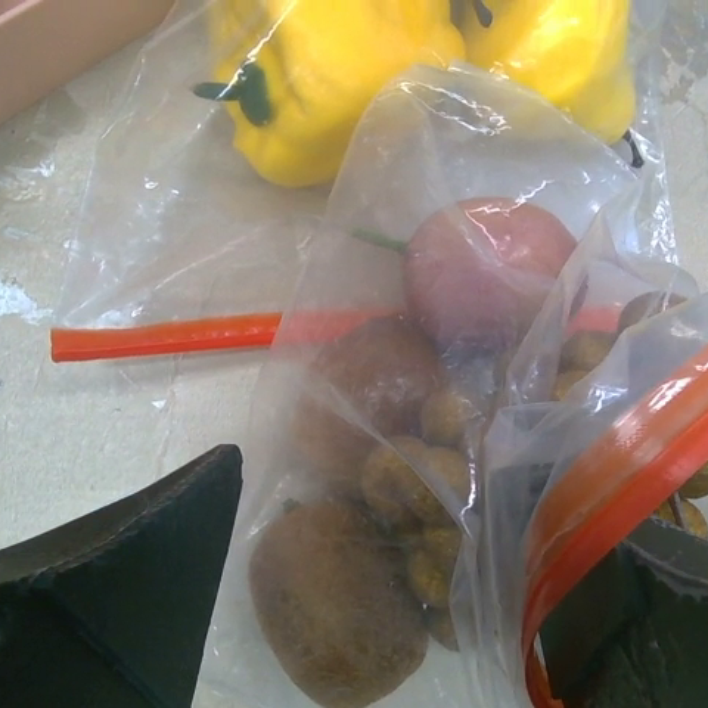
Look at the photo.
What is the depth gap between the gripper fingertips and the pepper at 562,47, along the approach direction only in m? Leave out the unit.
0.144

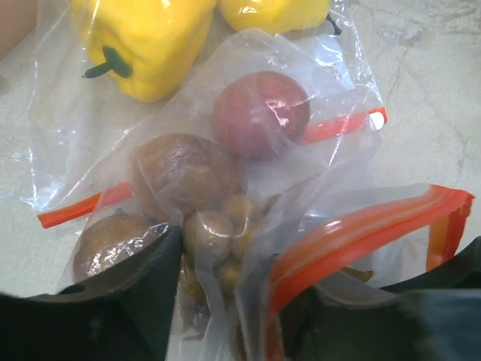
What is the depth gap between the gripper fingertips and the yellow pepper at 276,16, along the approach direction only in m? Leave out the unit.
0.124

